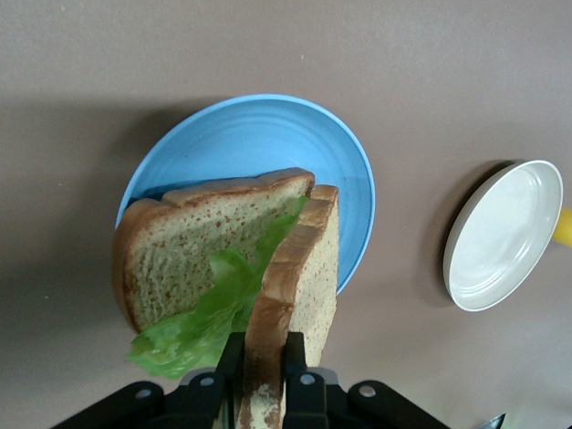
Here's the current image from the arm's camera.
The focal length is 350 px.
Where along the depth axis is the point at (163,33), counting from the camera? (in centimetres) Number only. 20.5
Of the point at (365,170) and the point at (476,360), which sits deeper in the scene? point at (476,360)
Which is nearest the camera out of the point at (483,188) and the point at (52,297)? point at (52,297)
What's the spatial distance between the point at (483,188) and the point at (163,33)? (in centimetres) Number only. 33.7
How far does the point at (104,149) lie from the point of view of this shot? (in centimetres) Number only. 21.3
